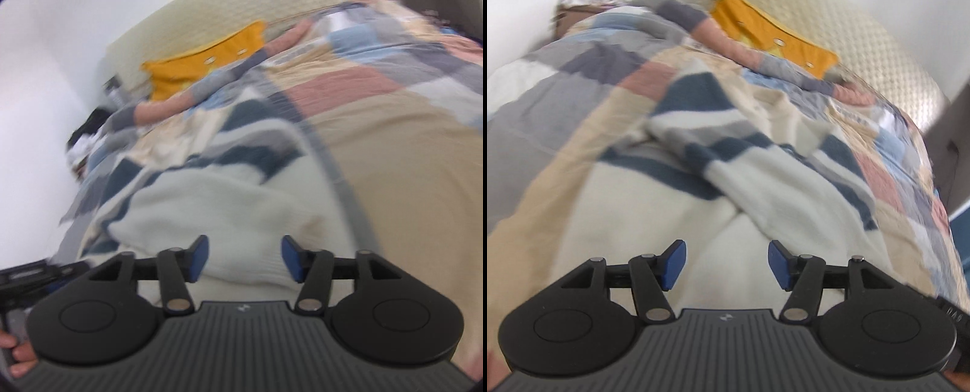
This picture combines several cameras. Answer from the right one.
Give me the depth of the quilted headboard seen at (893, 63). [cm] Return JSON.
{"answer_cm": 93.6}
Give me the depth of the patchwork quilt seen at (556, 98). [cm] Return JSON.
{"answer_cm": 29.0}
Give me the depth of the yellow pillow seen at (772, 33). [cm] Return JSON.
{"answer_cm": 86.6}
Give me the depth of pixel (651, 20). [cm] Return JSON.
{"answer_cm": 56.1}
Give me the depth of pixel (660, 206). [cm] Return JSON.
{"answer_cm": 24.5}
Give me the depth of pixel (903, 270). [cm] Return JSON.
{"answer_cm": 37.7}
